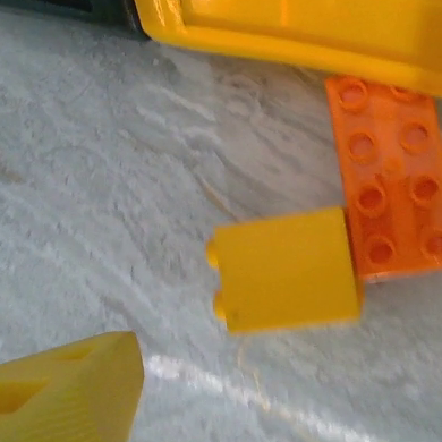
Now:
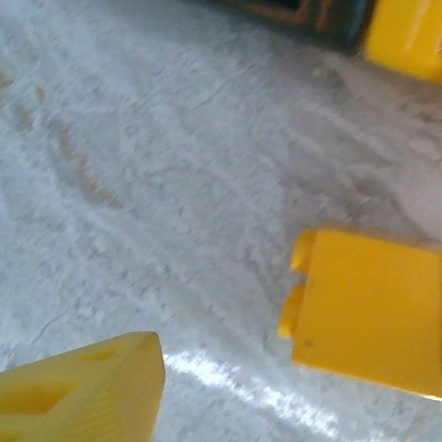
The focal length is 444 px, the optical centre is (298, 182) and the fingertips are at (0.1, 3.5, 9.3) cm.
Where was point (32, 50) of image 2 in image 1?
out of view
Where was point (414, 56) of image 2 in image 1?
[168, 31]
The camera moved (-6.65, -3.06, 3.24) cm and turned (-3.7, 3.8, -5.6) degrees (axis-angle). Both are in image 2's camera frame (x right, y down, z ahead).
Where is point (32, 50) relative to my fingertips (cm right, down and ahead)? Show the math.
Match in image 1: out of view, so can't triangulate
Estimated depth ~ 14.1 cm
Right of the camera ~ -8.6 cm
Down from the camera ~ -4.3 cm
Offset = (right, down, depth) - fingertips = (-8.6, -4.3, 14.1) - (0.1, 3.5, 9.3) = (-8.7, -7.8, 4.8) cm
Between the fingers? no
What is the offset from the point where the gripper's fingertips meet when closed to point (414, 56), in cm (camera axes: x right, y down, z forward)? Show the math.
Match in image 1: (168, 31)
Lens distortion: small
With the camera's turn undone = (168, 31) rotated by (3.7, -3.8, 5.6) degrees = (149, -20)
Parallax in x = 149 - 414 = -265 px
Pixels from centre = 149 - 298 = -149 px
Depth = (focal length * move right - pixels from centre * move ahead) / parallax = (444 * (-6.65) - (-149) * 3.24) / (-265) = (-2952.6 - (-482.76)) / (-265) = -2469.84 / (-265) = 9.3 cm
Right of the camera = (x - centre x) * depth / focal length = (414 - 298) * 9.3 / 444 = 2.4 cm
Down from the camera = (y - centre y) * depth / focal length = (56 - 182) * 9.3 / 444 = -2.6 cm
Offset = (right, down, depth) - fingertips = (2.4, -2.6, 9.3) - (0.1, 3.5, 9.3) = (2.3, -6.1, 0.0) cm
Between the fingers? no
